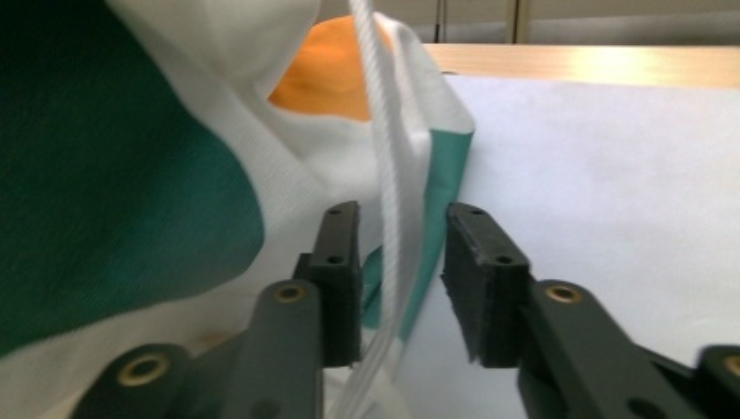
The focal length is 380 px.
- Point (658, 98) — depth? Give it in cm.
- Somewhere near 25.7 cm.
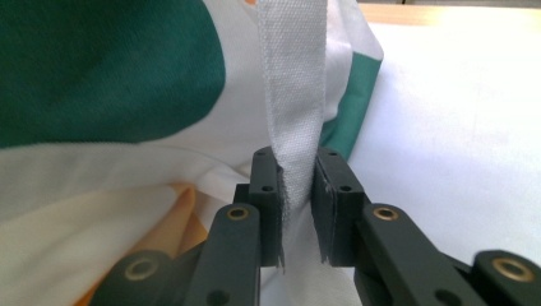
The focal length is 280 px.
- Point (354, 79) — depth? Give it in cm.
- Somewhere near 20.7 cm.
